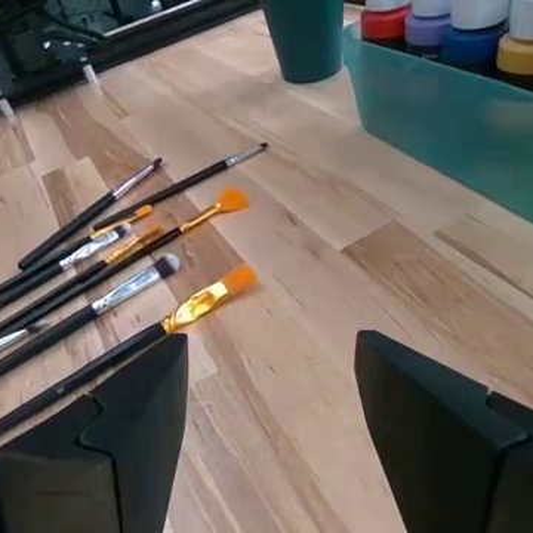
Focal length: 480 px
- Is 'go left' good advice for getting the gripper to the bottle at <375, 24>, judging by the camera view?
- No
- In the camera image, with column numbers increasing leftward, does the dark cup at <305, 21> have a larger or smaller column number than the gripper?
- Smaller
